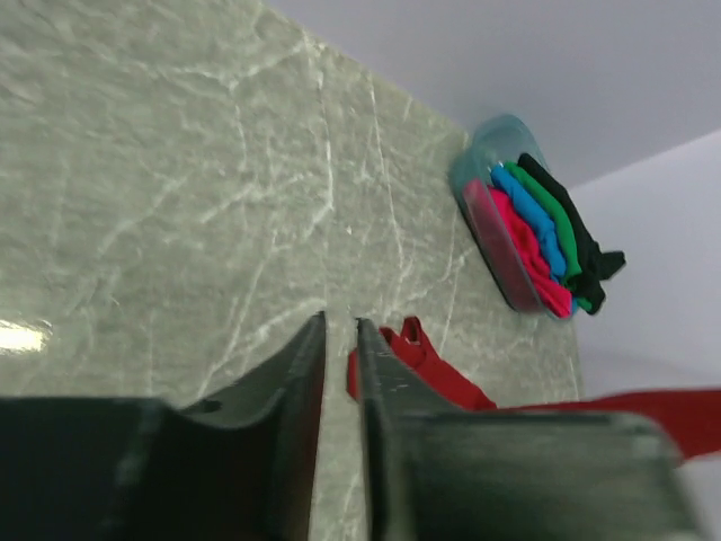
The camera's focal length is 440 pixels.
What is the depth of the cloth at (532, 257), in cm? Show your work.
Actual size ≈ 23.6 cm
Edge pixels: (489, 187), (568, 316)
Size in pixels = √((568 − 489)² + (316 − 187)²) = 151 px
Depth = focal length × actual size / size in pixels = 440 × 23.6 / 151 = 68.8 cm
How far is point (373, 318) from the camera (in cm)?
57.0
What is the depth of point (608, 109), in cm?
78.7
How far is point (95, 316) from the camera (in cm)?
37.1
